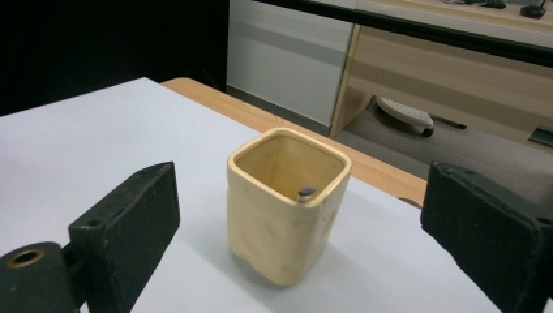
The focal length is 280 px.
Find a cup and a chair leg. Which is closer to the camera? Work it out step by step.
Cup: pixel (287, 209), depth ≈ 19.1 cm
Chair leg: pixel (403, 114), depth ≈ 173.8 cm
Comparison: 19.1 < 173.8
Closer: cup
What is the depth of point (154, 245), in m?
0.070
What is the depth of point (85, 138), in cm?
40.2
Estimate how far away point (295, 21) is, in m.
1.437
